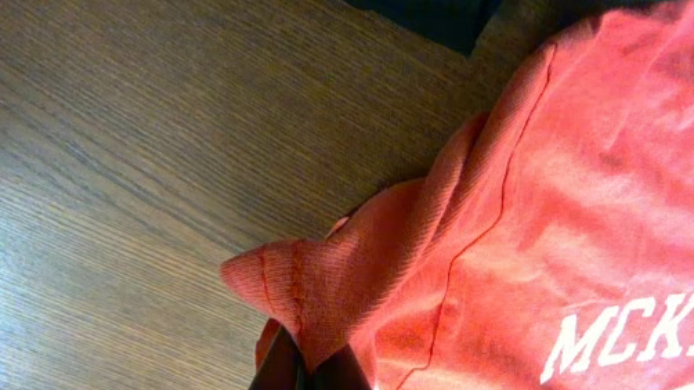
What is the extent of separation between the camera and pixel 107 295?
0.21 m

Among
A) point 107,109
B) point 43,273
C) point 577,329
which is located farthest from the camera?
point 577,329

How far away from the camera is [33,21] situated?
17.4 centimetres

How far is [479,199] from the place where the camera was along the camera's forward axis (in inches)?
8.39

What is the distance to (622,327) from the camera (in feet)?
0.81

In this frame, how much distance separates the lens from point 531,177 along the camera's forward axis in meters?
0.21

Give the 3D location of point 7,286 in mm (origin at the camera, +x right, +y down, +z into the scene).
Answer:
(-166, 45, 208)

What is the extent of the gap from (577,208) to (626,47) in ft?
0.25

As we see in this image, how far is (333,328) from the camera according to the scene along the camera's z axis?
3.36 inches

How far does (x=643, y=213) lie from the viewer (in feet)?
0.75

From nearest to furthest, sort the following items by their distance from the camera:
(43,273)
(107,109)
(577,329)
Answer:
(107,109)
(43,273)
(577,329)

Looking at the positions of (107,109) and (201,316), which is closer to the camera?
(107,109)

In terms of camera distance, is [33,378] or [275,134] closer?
[275,134]

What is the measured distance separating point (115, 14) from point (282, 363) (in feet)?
0.55

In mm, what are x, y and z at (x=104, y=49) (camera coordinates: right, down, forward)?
(-102, -62, 180)

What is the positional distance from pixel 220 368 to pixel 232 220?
84 millimetres

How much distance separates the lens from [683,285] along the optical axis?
0.24 m

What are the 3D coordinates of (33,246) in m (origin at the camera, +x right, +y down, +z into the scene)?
(-0.149, 0.025, 0.203)

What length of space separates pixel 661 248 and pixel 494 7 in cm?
15.8

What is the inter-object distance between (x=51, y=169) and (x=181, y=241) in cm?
6.6

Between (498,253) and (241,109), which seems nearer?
(241,109)

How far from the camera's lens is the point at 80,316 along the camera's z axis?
8.54 inches

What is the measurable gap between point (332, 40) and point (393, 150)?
0.182 ft
